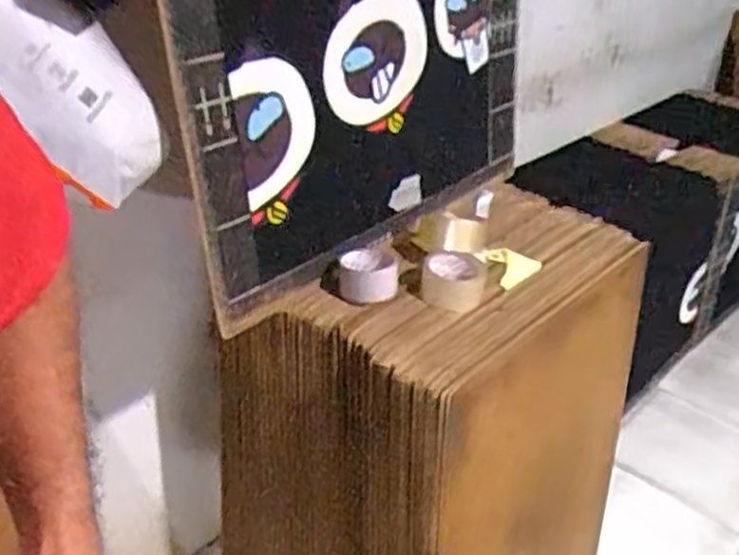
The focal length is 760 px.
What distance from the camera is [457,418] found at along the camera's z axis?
0.97 meters

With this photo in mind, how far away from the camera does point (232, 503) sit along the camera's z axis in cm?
143.2

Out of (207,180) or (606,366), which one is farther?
(606,366)

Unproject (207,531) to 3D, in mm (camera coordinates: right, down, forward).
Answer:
(-324, 508, 1521)

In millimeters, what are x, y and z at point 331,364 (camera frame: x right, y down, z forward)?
(-53, 122, 1067)

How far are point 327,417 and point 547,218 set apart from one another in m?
0.58

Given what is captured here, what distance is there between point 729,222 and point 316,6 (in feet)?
6.21

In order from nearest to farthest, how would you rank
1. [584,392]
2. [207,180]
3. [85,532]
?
[85,532] < [207,180] < [584,392]

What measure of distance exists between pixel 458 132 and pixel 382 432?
619mm

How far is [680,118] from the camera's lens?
251.4 cm

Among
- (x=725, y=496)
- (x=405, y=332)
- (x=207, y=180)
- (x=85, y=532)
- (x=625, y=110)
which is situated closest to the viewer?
(x=85, y=532)

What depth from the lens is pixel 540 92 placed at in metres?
2.32

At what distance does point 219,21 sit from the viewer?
2.928ft

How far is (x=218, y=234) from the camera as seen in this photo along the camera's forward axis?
0.94 metres

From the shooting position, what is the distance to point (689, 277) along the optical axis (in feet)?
7.46

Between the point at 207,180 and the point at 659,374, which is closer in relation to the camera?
the point at 207,180

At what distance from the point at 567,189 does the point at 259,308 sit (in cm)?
136.9

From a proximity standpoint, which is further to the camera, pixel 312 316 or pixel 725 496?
pixel 725 496

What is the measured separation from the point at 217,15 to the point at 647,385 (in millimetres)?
1700

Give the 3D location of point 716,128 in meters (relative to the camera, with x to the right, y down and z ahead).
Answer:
(1.144, -0.490, 2.508)

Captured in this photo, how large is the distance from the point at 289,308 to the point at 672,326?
1.56 meters

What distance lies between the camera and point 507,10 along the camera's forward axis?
1.42 metres

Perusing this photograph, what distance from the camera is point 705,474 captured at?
1.95m
